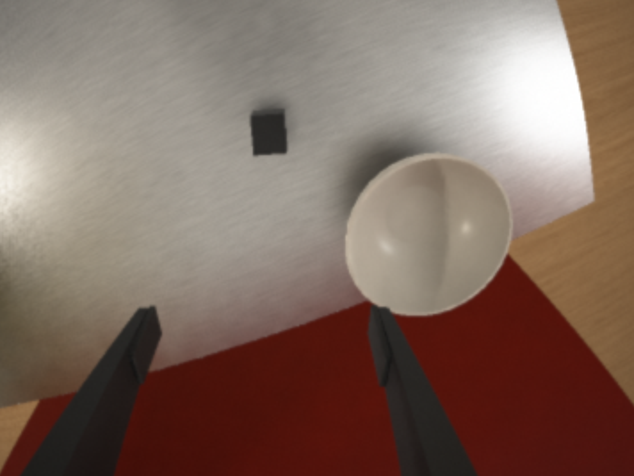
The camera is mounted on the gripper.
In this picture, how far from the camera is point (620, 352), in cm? 160.0 cm
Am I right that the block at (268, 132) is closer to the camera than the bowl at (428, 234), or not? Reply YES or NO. YES
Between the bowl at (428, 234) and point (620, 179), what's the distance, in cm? 128.1 cm
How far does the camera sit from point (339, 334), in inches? 34.6 in
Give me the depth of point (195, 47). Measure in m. 0.323 m
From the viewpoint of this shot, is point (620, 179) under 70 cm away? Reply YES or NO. NO
